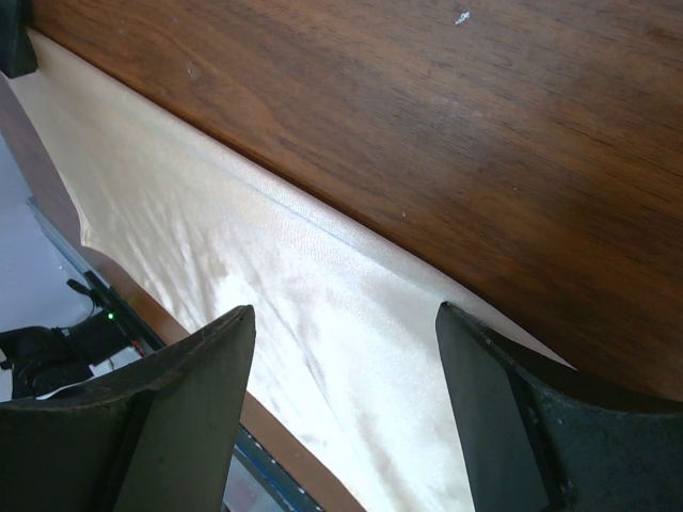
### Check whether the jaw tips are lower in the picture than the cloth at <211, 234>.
Yes.

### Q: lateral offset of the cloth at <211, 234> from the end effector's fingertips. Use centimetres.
8.3 cm to the left.

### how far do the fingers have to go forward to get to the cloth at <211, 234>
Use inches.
Around 3.7 in.

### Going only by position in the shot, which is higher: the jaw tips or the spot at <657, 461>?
The jaw tips.

